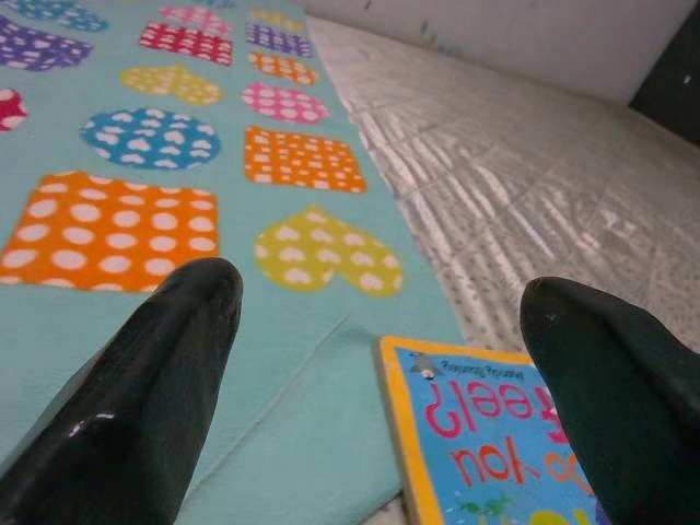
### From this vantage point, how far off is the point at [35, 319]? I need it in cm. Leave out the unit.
25.2

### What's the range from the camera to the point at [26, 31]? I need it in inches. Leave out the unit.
22.0

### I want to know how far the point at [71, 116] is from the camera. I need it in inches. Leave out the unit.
17.3

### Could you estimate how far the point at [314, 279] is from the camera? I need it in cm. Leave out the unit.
35.0

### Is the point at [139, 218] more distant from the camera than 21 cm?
Yes

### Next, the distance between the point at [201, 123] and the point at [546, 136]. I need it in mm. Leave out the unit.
726

